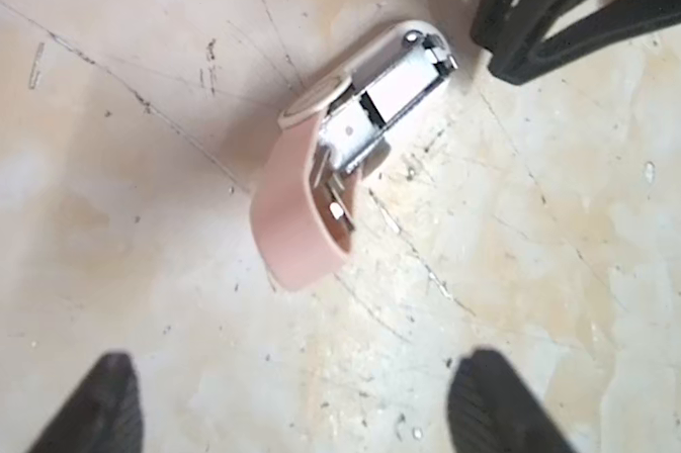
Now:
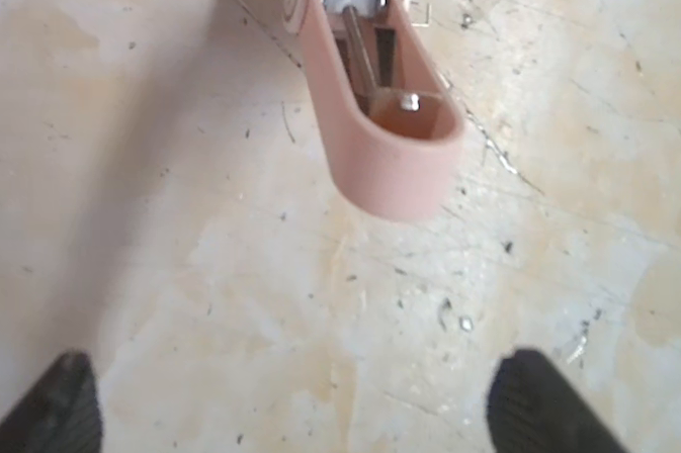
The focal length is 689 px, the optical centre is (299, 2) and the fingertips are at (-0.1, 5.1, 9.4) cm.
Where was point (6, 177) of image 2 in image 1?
[29, 348]
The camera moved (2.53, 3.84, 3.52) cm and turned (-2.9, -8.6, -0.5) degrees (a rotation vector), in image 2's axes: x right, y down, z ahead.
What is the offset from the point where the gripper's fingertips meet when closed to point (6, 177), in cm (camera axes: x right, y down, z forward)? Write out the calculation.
In image 1: (29, 348)
Lens distortion: small
With the camera's turn undone = (29, 348) rotated by (2.9, 8.6, 0.5) degrees = (145, 289)
Disparity in x = 145 - 6 = 139 px
Pixels from centre = 145 - 299 = -154 px
Depth = (focal length * move right - pixels from centre * move ahead) / disparity = (689 * 2.53 - (-154) * 3.52) / 139 = (1743.17 - (-542.08)) / 139 = 2285.25 / 139 = 16.4 cm
Right of the camera: about -7.0 cm
Down from the camera: about 3.9 cm
Offset = (right, down, depth) - fingertips = (-7.0, 3.9, 16.4) - (-0.1, 5.1, 9.4) = (-6.9, -1.2, 7.0) cm
Between the fingers? no
